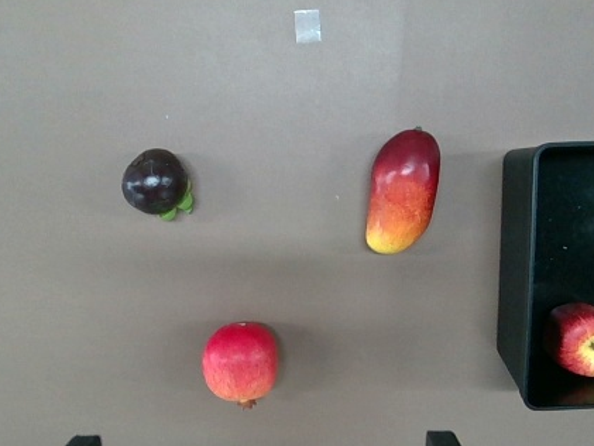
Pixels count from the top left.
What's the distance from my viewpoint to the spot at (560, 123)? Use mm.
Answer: 541mm from the camera.
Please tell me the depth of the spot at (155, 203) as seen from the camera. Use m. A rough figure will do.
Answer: Roughly 0.51m from the viewpoint.
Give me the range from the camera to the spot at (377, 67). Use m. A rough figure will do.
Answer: About 0.53m from the camera.
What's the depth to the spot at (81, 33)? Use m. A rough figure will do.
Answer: Estimated at 0.53m.
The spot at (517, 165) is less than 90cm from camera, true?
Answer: Yes.
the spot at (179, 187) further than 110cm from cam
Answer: No.
